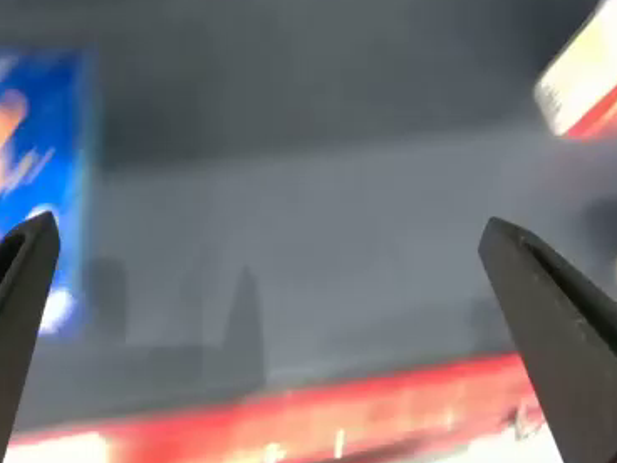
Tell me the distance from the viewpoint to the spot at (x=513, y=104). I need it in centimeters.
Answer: About 40.3 cm.
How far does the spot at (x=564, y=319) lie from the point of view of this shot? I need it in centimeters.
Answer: About 10.3 cm.
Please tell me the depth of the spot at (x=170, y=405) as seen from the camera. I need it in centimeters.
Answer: About 27.5 cm.
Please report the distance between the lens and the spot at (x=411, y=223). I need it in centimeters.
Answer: About 34.8 cm.
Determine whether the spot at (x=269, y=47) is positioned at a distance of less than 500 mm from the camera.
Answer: Yes.
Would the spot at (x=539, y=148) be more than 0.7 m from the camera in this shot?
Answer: No.
